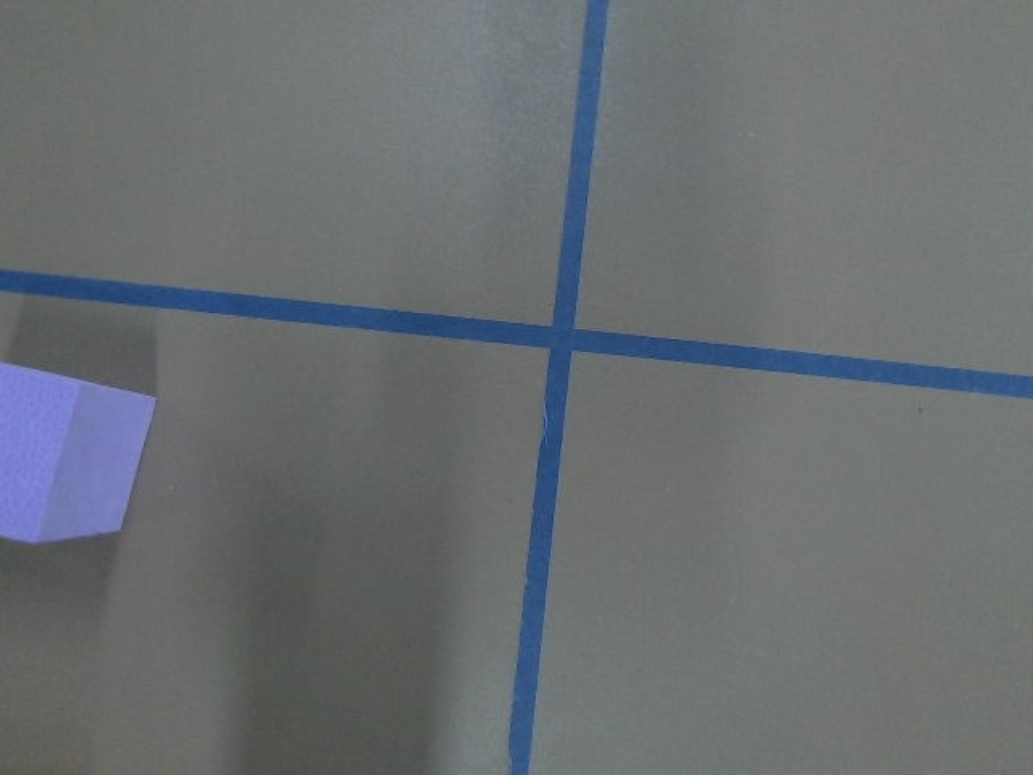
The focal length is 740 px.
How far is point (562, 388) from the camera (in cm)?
33.7
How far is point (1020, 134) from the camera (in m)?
0.348
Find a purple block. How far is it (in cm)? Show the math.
Location: (73, 435)
Edges: (46, 539), (78, 379)
Span in pixels = sqrt((78 - 46)^2 + (539 - 379)^2) = 163 px
Actual span ≈ 6.0 cm
Depth = focal length * actual span / span in pixels = 740 * 6.0 / 163 = 27.2 cm
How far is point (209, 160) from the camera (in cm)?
34.4
